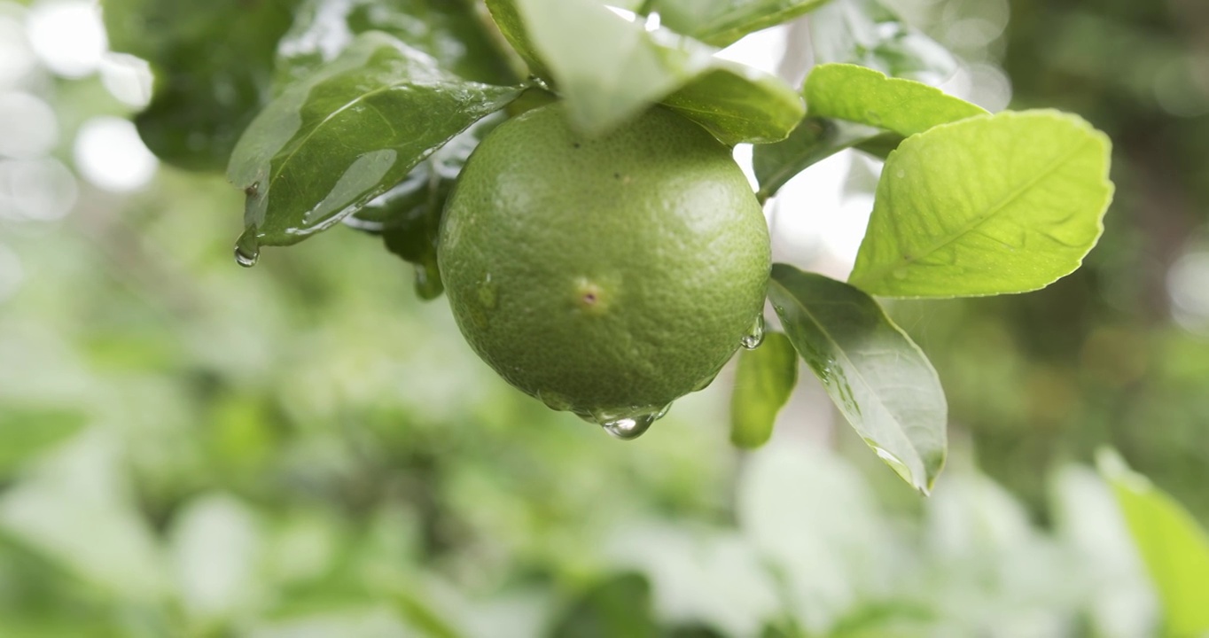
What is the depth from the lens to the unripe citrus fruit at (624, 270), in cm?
41.3
